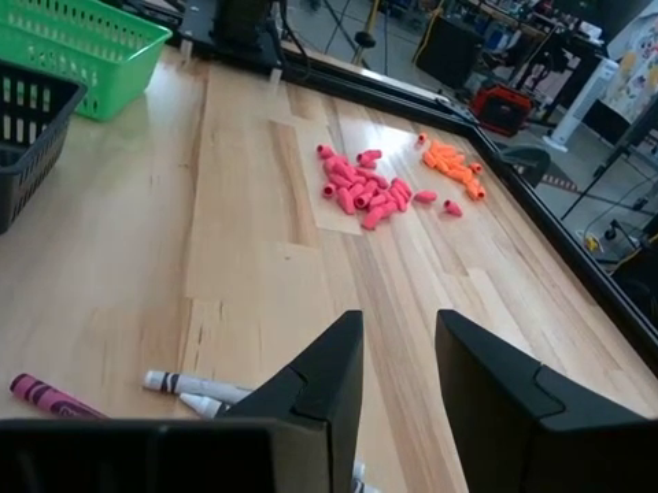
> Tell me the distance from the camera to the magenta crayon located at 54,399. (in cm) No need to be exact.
about 19 centimetres
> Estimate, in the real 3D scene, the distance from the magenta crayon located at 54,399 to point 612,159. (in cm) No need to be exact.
about 418 centimetres
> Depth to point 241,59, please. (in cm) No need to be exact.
about 55 centimetres
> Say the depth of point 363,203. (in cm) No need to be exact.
about 40 centimetres
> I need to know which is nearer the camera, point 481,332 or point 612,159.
point 481,332
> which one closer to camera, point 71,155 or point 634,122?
point 71,155
